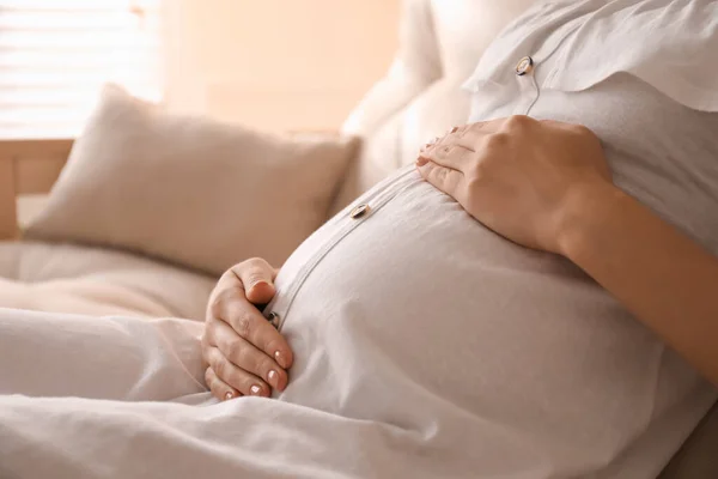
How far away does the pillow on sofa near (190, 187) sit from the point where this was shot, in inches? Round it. 79 in.
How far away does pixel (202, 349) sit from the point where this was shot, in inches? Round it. 52 in.
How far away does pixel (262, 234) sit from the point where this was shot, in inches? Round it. 78 in.
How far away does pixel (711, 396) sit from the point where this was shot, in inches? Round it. 48 in.
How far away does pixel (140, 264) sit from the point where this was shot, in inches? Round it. 79 in.
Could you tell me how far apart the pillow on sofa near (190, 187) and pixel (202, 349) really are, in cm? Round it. 72 cm.
